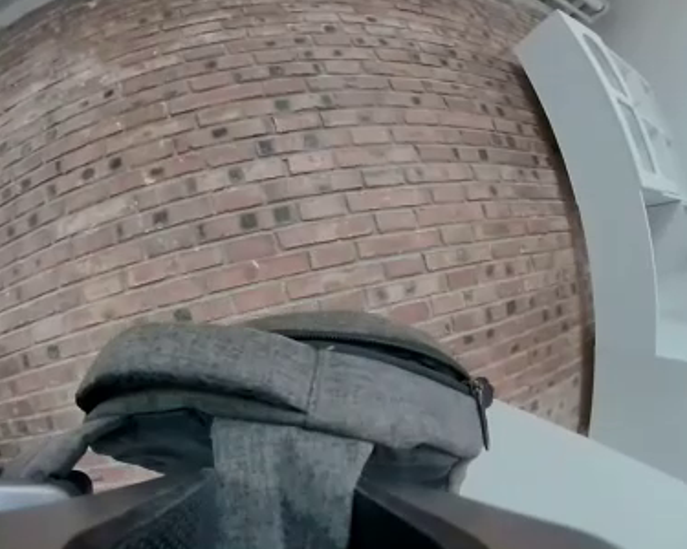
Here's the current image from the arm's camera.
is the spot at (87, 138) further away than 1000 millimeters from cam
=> no
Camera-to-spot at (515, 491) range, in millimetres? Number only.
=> 365
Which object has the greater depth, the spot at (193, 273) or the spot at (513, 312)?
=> spot at (513, 312)
